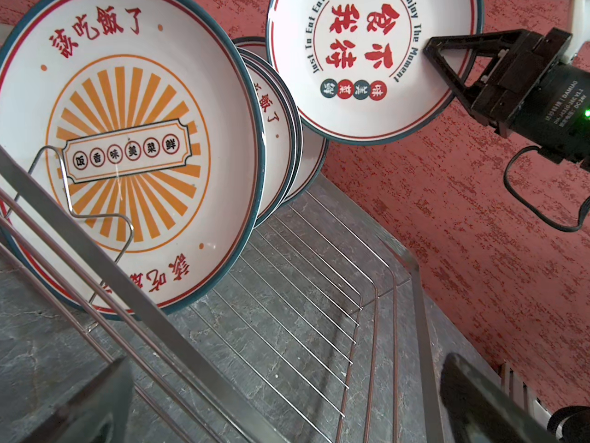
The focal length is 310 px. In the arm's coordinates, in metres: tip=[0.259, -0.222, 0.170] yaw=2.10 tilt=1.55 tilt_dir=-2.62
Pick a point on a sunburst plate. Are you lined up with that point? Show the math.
Sunburst plate: at (126, 112)
Where the gripper would land if it went straight down: below the picture
Error right in the picture ≈ -0.110 m
Error up in the picture ≈ 0.157 m
Picture right, in the arm's axes = (cos(yaw), sin(yaw)) = (cos(2.10), sin(2.10)) = (-0.505, 0.863)
Picture up, in the arm's axes = (-sin(yaw), cos(yaw)) = (-0.863, -0.505)
Move = error right · picture right + error up · picture up = -0.110 · (-0.505, 0.863) + 0.157 · (-0.863, -0.505) = (-0.080, -0.174) m
Goal = tip + move = (0.259, -0.222) + (-0.080, -0.174) = (0.179, -0.396) m
Length of the move = √((-0.080)² + (-0.174)²) = 0.192 m
Lined up (within 0.02 m)? 0.192 ≥ 0.02, so no
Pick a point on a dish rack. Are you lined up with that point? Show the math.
Dish rack: at (308, 303)
Where the gripper would land if it went straight down: below the picture
Error right in the picture ≈ 0.142 m
Error up in the picture ≈ 0.227 m
Picture right, in the arm's axes = (cos(yaw), sin(yaw)) = (cos(2.10), sin(2.10)) = (-0.505, 0.863)
Picture up, in the arm's axes = (-sin(yaw), cos(yaw)) = (-0.863, -0.505)
Move = error right · picture right + error up · picture up = 0.142 · (-0.505, 0.863) + 0.227 · (-0.863, -0.505) = (-0.268, 0.008) m
Goal = tip + move = (0.259, -0.222) + (-0.268, 0.008) = (-0.009, -0.214) m
Length of the move = √((-0.268)² + 0.008²) = 0.268 m
Lined up (within 0.02 m)? 0.268 ≥ 0.02, so no
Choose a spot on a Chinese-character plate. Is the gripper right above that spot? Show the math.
Chinese-character plate: at (370, 30)
Where the gripper would land if it went straight down: below the picture
Error right in the picture ≈ 0.028 m
Error up in the picture ≈ 0.284 m
Picture right, in the arm's axes = (cos(yaw), sin(yaw)) = (cos(2.10), sin(2.10)) = (-0.505, 0.863)
Picture up, in the arm's axes = (-sin(yaw), cos(yaw)) = (-0.863, -0.505)
Move = error right · picture right + error up · picture up = 0.028 · (-0.505, 0.863) + 0.284 · (-0.863, -0.505) = (-0.259, -0.119) m
Goal = tip + move = (0.259, -0.222) + (-0.259, -0.119) = (0.000, -0.341) m
Length of the move = √((-0.259)² + (-0.119)²) = 0.285 m
Lined up (within 0.02 m)? 0.285 ≥ 0.02, so no
